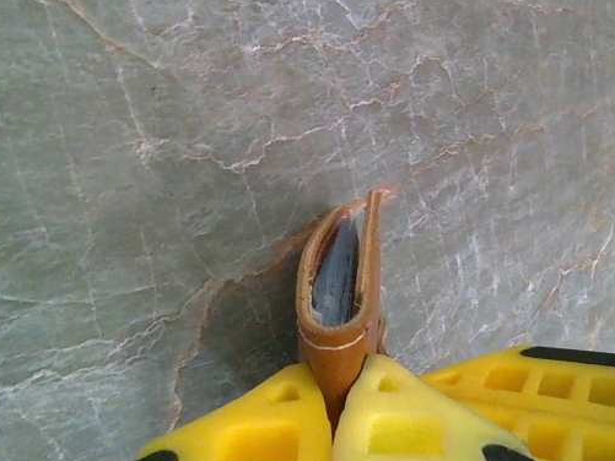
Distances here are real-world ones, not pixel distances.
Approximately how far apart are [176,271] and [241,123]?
0.142 ft

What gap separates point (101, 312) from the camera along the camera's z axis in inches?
4.67

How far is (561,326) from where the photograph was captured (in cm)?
28.2

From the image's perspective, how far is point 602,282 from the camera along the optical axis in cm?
31.0

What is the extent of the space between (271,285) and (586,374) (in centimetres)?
8.8

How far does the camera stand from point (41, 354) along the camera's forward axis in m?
0.112

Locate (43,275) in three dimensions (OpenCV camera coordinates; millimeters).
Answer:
(-58, 10, 110)

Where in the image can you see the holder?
[372, 267]

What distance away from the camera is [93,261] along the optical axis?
11.5cm

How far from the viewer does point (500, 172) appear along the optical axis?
214 mm

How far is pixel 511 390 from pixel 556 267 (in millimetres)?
163

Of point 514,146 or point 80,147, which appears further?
point 514,146

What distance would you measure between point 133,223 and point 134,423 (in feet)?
0.172

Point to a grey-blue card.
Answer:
[338,274]

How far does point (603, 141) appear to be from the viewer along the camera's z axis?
0.278 metres

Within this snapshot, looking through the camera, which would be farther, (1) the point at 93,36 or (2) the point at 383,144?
(2) the point at 383,144

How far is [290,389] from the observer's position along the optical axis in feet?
0.269

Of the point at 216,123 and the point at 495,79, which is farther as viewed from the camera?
the point at 495,79

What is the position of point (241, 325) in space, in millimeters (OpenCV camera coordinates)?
(-19, 28, 143)
